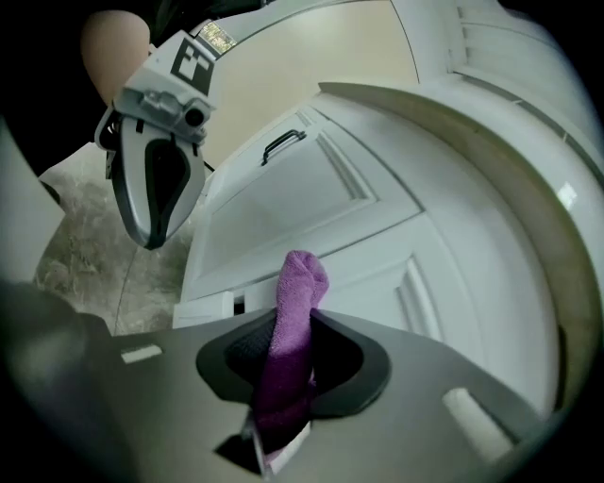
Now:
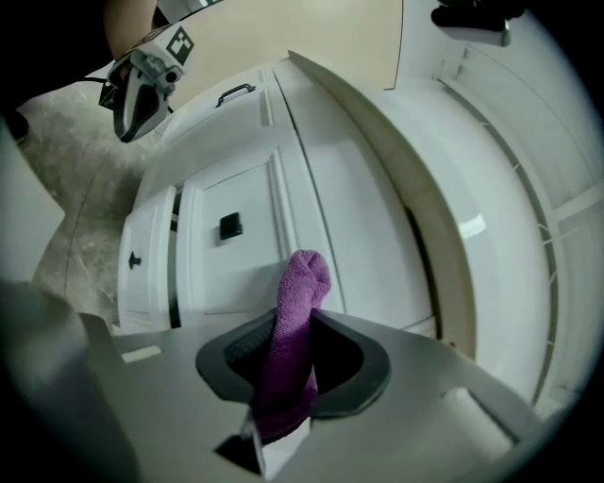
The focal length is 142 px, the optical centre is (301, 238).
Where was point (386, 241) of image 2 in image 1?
out of view
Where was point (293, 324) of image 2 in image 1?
on the gripper
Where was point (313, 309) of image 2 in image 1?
on the gripper
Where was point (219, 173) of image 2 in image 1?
hidden
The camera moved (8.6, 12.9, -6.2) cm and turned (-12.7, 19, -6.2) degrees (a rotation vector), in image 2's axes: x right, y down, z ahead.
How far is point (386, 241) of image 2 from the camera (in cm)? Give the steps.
Same point in image 1: out of view, so can't triangulate
Depth ≈ 13.3 cm
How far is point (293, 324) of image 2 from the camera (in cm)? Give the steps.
Same point in image 1: it moves with the camera, so can't triangulate
Depth ≈ 8.4 cm
